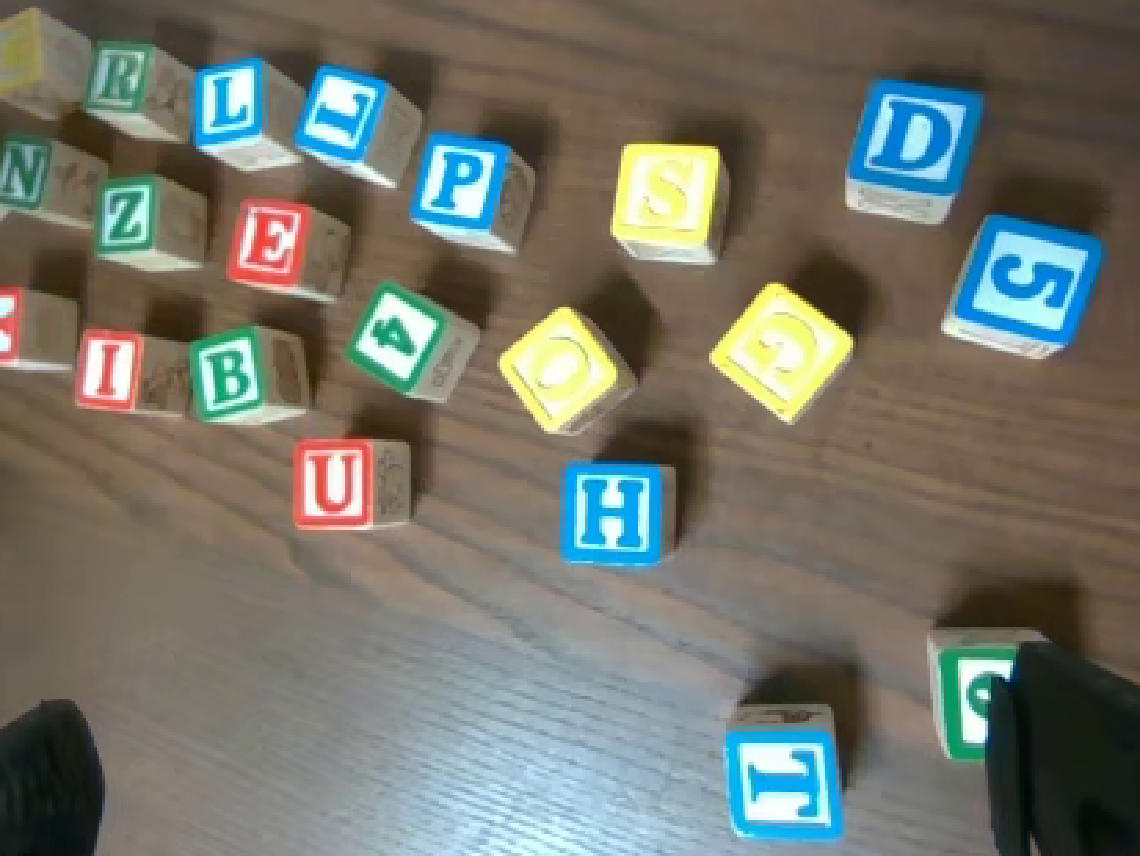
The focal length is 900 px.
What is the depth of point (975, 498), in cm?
26.7
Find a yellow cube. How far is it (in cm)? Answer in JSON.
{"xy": [782, 352], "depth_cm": 25.9}
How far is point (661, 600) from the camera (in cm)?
29.7
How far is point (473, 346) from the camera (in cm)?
32.1
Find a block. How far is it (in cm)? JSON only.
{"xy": [923, 120], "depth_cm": 25.0}
